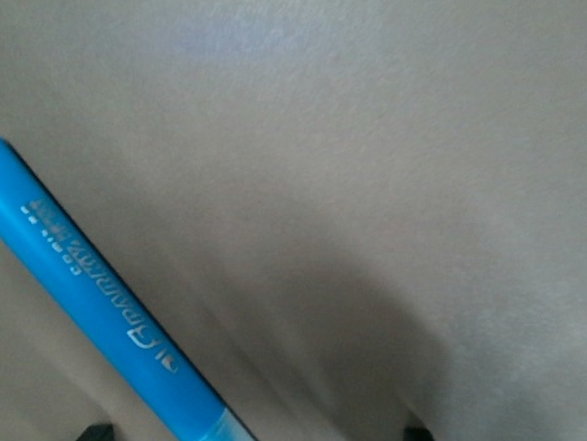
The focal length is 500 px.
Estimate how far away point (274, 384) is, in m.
0.14
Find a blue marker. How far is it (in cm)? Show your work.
Position in the image: (113, 325)
Edges: (95, 346), (142, 304)
Apparent size = sqrt((142 - 95)^2 + (346 - 304)^2) = 63 px
Real size ≈ 1.5 cm
Distance from the camera = focal length * real size / apparent size = 500 * 1.5 / 63 = 11.9 cm
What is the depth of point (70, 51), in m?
0.12
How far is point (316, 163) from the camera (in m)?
0.13
